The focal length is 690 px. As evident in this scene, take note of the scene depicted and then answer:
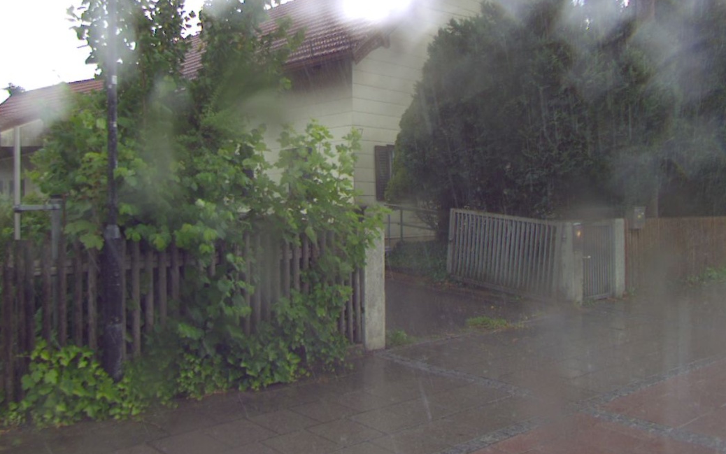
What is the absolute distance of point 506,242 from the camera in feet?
38.8

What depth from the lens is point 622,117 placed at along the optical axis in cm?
1009

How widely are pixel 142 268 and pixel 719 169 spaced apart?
1391 centimetres

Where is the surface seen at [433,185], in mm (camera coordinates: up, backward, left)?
(632, -11162, -1078)

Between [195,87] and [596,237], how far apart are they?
6.36 meters

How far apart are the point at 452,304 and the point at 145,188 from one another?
523 centimetres

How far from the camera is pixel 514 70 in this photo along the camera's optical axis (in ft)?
33.0

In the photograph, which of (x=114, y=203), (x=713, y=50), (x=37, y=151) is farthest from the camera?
(x=713, y=50)

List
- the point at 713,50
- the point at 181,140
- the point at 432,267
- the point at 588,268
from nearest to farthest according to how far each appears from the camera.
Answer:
the point at 181,140, the point at 588,268, the point at 432,267, the point at 713,50

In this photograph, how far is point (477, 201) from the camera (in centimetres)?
1227

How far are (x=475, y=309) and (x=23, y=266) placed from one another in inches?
232

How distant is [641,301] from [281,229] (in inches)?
237

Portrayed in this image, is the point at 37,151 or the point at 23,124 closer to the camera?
the point at 23,124

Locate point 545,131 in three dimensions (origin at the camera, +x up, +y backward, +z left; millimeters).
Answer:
(1290, -10115, -2490)

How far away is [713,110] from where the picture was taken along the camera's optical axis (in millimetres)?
16114

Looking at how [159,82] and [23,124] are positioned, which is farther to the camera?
[159,82]

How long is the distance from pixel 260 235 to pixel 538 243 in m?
5.89

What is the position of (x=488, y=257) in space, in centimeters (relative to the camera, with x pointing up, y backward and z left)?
(-41, -1052, -178)

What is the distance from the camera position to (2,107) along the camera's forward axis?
87.1 ft

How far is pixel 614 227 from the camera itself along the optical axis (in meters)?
10.3

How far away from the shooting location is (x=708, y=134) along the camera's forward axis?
15500 mm

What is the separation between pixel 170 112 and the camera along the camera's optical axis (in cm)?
490

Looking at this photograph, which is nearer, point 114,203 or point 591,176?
point 114,203
